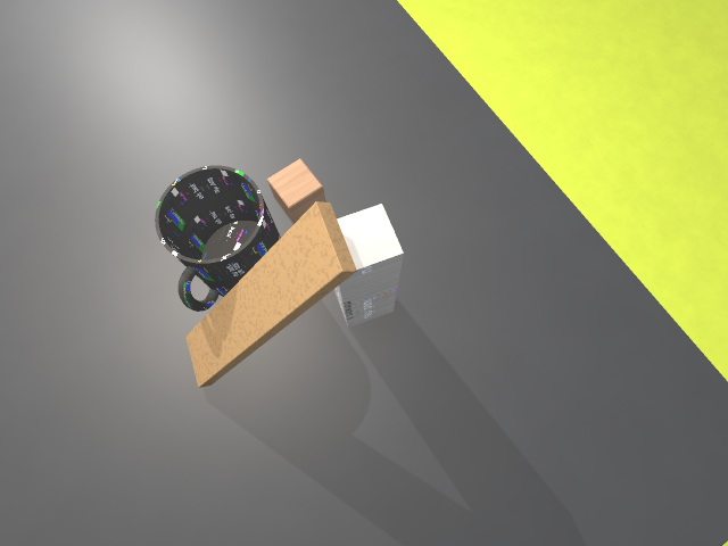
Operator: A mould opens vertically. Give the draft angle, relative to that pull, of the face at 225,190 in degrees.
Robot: 0 deg
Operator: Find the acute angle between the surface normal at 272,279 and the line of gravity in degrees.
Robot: 48 deg
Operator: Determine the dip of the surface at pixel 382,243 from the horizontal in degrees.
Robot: 0 deg
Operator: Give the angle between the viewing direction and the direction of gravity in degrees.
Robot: 19 deg
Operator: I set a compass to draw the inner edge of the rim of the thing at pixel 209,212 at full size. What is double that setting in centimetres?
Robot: 8.6 cm
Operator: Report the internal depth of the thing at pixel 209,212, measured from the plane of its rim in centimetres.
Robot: 10.3 cm
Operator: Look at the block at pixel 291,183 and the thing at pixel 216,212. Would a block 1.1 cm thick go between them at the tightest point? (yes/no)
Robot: yes
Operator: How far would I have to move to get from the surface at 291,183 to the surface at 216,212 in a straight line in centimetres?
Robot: 8.2 cm
